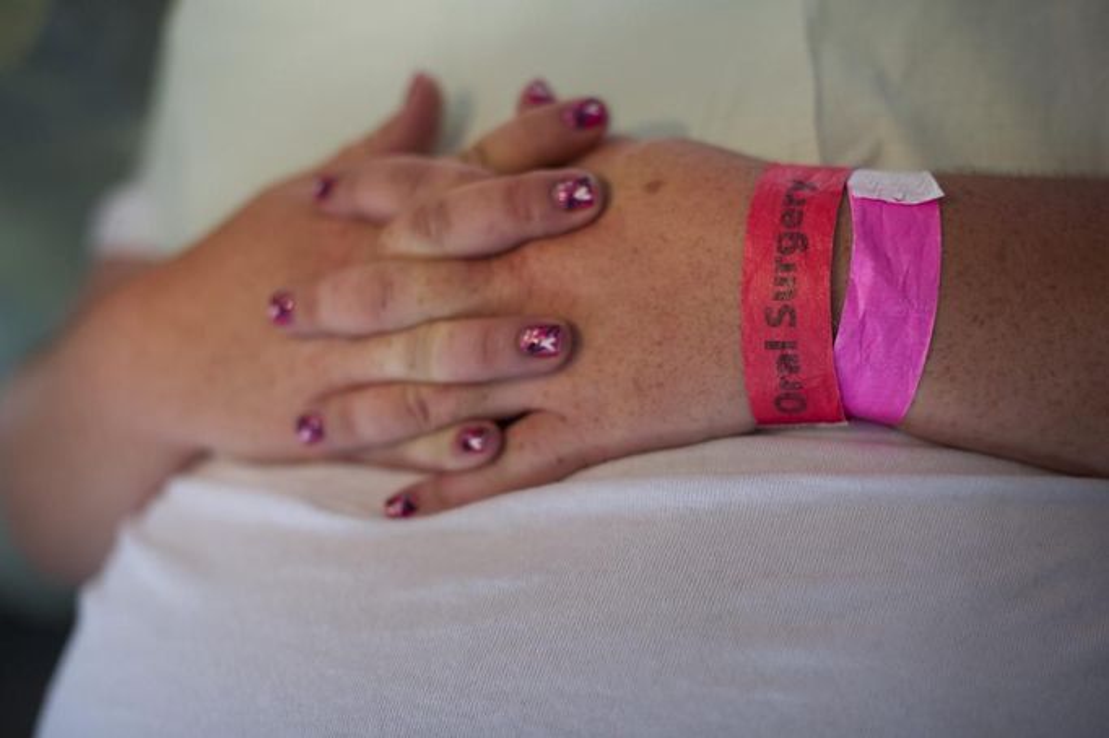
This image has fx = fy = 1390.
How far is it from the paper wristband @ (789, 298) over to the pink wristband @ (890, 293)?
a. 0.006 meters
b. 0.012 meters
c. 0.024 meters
c

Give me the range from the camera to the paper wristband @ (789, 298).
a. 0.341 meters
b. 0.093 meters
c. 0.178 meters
a

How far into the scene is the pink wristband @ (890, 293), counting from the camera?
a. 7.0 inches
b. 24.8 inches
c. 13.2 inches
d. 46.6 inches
c

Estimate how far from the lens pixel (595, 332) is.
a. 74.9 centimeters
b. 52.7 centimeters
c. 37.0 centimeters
c

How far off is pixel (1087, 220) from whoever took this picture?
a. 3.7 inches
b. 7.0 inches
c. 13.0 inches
c

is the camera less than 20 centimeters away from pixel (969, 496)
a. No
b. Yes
a

